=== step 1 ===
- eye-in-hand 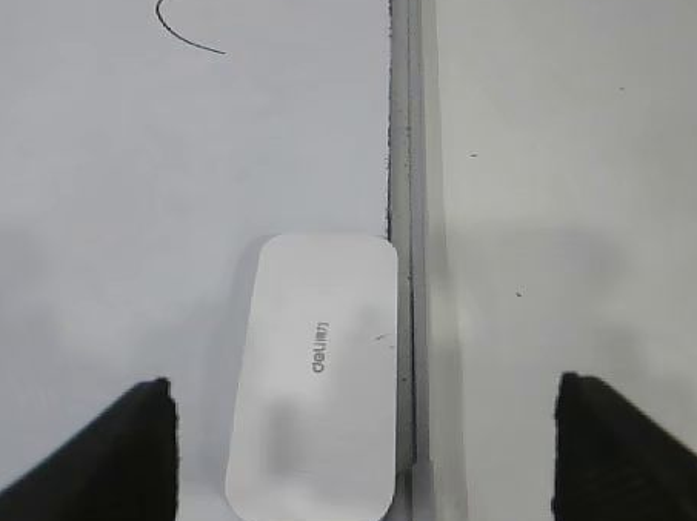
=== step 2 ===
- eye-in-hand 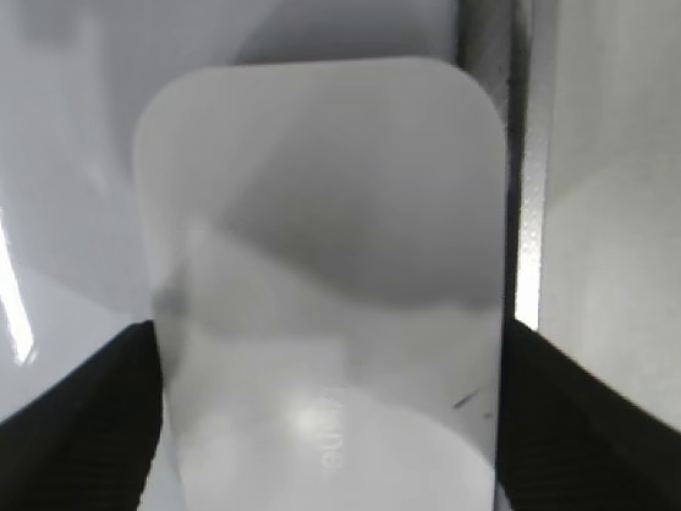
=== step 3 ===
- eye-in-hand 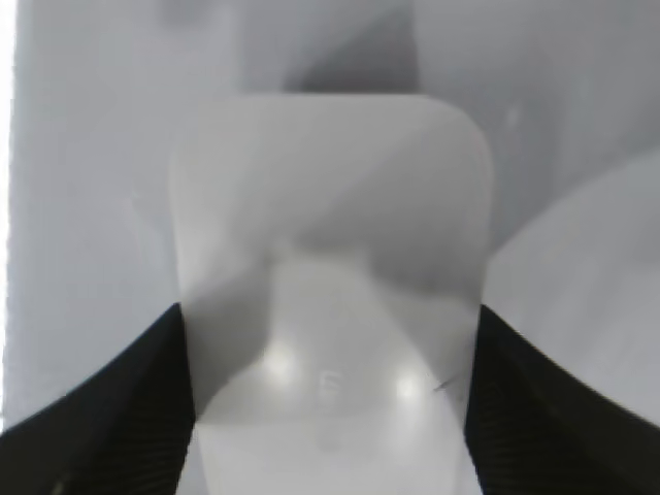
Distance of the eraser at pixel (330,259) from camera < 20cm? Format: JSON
{"estimate": true}

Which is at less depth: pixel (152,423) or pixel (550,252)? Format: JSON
{"estimate": "pixel (152,423)"}

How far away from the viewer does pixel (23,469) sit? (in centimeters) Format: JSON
{"estimate_cm": 6.1}

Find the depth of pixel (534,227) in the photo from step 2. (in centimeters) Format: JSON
{"estimate_cm": 13.6}

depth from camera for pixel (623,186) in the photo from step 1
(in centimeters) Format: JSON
{"estimate_cm": 39.5}

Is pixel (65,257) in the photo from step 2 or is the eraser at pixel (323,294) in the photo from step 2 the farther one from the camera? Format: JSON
{"estimate": "pixel (65,257) in the photo from step 2"}

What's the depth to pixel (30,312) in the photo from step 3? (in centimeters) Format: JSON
{"estimate_cm": 16.7}

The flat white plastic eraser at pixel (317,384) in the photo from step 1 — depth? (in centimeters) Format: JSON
{"estimate_cm": 28.5}

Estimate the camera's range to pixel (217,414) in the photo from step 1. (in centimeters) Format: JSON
{"estimate_cm": 31.5}

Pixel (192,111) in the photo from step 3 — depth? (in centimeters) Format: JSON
{"estimate_cm": 14.0}

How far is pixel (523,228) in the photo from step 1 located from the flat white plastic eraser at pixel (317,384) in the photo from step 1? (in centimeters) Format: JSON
{"estimate_cm": 15.1}

